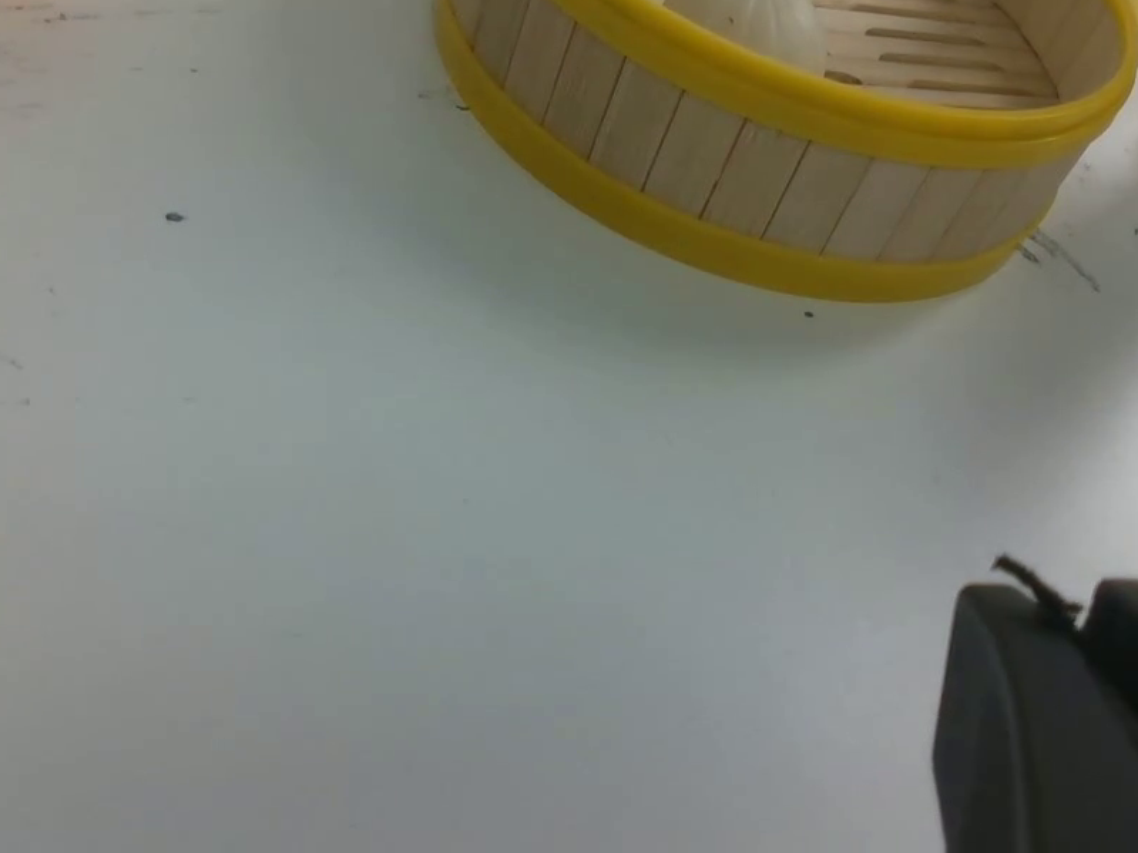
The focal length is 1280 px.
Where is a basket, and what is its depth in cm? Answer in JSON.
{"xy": [855, 185], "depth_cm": 35.3}
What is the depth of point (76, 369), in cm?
28.8
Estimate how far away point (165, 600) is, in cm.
25.7
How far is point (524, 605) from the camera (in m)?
0.279
